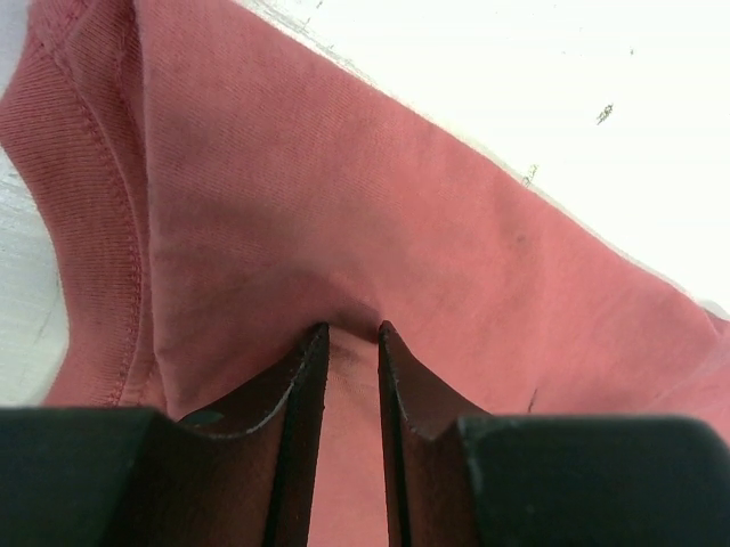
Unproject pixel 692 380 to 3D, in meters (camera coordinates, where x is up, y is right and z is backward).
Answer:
(-0.060, 0.187, -0.256)

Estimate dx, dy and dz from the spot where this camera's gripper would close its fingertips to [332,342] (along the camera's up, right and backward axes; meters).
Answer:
(0.002, -0.005, -0.003)

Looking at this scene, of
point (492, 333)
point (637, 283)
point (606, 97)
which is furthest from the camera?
point (637, 283)

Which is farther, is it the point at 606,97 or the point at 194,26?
the point at 606,97

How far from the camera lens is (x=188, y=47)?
99mm

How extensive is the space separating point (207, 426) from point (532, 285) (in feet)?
0.451

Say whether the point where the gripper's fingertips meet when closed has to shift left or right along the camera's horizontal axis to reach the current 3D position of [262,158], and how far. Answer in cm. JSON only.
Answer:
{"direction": "left", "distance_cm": 2.1}

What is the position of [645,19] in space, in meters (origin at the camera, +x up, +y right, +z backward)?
(0.081, 0.085, -0.138)

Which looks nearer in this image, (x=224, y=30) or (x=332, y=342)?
(x=224, y=30)

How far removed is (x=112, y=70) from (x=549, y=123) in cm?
12.3

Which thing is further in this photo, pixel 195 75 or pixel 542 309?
pixel 542 309

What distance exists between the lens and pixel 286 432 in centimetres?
8.7

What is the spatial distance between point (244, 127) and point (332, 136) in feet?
0.076

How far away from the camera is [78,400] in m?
0.126

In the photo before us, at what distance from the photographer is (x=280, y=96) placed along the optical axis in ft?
0.368

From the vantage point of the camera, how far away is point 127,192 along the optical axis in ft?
0.360

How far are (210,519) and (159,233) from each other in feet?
0.268

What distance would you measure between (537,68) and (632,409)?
7.68 inches

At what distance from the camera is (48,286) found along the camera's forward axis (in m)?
0.110

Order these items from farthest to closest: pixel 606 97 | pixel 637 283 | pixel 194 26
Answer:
pixel 637 283
pixel 606 97
pixel 194 26

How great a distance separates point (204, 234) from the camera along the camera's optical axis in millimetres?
118

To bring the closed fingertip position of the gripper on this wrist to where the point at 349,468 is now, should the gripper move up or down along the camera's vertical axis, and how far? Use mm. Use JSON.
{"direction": "down", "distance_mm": 53}

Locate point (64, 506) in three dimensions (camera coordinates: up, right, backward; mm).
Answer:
(-16, -21, -30)

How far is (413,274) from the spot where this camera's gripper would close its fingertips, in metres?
0.034

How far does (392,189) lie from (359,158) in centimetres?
1.4

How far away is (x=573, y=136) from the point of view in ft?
0.489

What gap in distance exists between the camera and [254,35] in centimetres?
10.4
